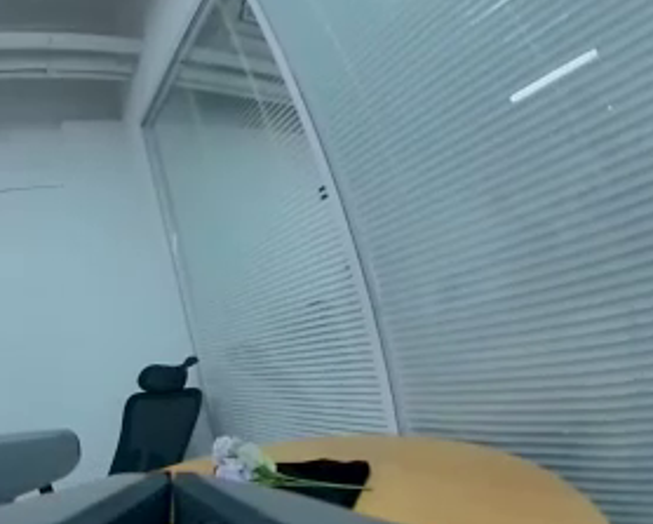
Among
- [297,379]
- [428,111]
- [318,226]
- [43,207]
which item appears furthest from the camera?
[43,207]

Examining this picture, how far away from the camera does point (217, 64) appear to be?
51.92 inches

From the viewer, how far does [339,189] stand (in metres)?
0.992

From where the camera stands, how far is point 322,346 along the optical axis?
1.087 meters

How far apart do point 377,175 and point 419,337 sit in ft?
1.313

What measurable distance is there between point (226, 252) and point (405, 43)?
0.972 meters

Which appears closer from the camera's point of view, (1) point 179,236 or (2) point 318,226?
(2) point 318,226

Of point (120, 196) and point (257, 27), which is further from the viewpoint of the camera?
point (120, 196)

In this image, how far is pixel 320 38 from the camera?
3.166ft

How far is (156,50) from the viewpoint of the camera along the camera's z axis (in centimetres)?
160.6

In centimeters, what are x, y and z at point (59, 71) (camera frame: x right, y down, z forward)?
(-139.3, -116.3, 150.2)

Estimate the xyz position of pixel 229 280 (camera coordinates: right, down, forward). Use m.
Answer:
(-0.393, 0.076, 1.427)

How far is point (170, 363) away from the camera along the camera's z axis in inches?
67.66

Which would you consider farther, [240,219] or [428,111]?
[240,219]

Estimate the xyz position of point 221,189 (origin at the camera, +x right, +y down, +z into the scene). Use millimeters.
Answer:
(-409, -304, 1398)

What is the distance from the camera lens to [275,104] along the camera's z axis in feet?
3.673

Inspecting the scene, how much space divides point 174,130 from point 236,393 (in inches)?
52.43

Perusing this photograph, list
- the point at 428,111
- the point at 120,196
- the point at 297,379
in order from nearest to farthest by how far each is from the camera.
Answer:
1. the point at 428,111
2. the point at 297,379
3. the point at 120,196

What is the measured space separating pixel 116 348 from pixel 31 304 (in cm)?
51.6

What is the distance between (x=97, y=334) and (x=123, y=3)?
2.185 m

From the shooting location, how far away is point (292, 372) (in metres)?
1.192

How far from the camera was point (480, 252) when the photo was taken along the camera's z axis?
0.771m

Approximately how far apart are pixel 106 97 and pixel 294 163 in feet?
6.079
